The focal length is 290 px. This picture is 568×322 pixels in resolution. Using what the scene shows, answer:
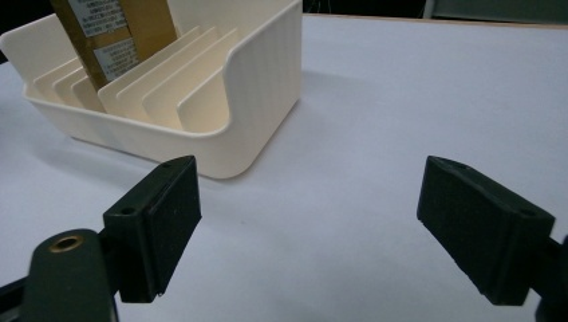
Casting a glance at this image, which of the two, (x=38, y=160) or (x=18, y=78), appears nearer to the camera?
(x=38, y=160)

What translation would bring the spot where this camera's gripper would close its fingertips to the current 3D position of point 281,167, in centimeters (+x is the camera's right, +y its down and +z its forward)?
(-1.0, -0.2, 10.4)

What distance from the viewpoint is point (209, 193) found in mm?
207

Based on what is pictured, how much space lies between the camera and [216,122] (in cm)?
21.3

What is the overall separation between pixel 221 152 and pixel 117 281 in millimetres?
123

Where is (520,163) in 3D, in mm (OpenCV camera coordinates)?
(158, 2, 193)

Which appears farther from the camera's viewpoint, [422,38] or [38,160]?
[422,38]

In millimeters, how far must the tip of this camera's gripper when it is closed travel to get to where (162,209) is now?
56

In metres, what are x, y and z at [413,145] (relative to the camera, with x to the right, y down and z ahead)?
(0.097, -0.011, 0.216)

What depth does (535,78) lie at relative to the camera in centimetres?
25.9

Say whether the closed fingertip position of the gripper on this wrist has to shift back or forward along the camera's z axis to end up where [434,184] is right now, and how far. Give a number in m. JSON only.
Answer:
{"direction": "back", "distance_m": 0.021}

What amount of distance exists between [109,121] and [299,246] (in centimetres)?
16.2

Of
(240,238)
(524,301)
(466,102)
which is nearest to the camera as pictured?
(524,301)

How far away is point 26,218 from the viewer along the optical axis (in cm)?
21.3

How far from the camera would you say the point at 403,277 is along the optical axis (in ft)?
0.490

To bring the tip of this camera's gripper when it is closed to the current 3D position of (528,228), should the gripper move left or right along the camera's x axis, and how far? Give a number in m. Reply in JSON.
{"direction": "right", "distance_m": 0.045}

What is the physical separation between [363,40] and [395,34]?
0.042 metres

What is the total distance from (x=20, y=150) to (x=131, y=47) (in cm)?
15.9

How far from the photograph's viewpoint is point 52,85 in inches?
9.60

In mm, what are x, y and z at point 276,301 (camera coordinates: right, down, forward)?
(-4, 72, 149)

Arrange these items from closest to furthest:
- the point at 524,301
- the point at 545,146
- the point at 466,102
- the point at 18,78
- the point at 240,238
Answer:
the point at 524,301 → the point at 240,238 → the point at 545,146 → the point at 466,102 → the point at 18,78

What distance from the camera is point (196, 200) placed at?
0.318 ft

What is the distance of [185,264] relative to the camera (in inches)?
6.67

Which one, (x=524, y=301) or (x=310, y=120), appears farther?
(x=310, y=120)

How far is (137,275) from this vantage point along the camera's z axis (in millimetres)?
68

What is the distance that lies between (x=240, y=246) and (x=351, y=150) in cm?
10.7

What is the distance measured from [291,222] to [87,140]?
207 millimetres
